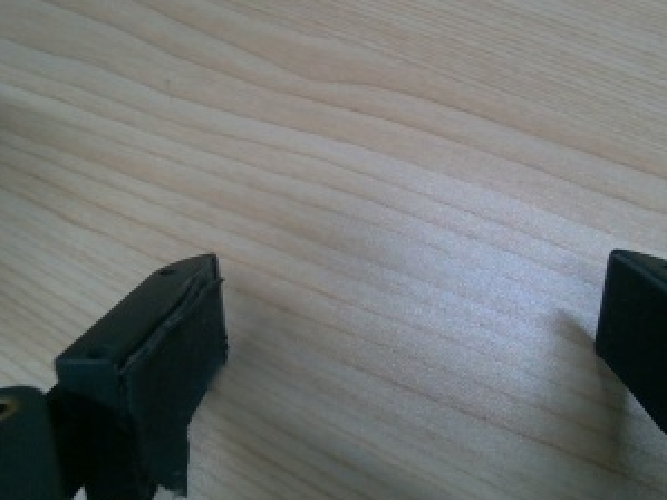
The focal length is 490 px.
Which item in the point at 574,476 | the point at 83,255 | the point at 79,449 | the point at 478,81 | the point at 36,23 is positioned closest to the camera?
the point at 79,449

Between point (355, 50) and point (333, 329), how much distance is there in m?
0.089

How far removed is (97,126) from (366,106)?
0.075 meters

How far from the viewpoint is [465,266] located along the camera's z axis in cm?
11.3

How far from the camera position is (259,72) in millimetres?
146

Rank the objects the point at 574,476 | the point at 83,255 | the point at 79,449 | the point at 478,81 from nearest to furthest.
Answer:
the point at 79,449
the point at 574,476
the point at 83,255
the point at 478,81

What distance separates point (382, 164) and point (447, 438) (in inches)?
2.73

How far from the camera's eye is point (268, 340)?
108 millimetres

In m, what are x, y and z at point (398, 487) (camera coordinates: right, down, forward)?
(0.013, 0.046, 0.092)

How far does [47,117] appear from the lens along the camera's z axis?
0.465 feet

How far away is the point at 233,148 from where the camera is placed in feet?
0.436

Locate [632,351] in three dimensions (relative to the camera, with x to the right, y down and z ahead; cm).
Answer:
(5.2, 1.8, 8.0)

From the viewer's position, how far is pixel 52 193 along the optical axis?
0.424ft

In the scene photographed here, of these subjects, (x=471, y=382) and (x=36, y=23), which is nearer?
(x=471, y=382)

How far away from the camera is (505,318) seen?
0.106m

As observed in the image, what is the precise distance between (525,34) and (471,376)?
0.111 meters

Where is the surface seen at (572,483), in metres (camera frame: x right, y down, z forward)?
(0.046, 0.045, 0.090)

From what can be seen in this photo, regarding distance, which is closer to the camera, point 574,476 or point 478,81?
point 574,476

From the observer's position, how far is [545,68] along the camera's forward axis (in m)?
0.141

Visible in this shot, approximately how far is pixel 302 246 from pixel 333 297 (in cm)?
1.5

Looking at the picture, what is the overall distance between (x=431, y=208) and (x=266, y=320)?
4.9cm

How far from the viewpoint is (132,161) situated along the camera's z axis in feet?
0.435

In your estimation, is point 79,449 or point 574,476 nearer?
point 79,449
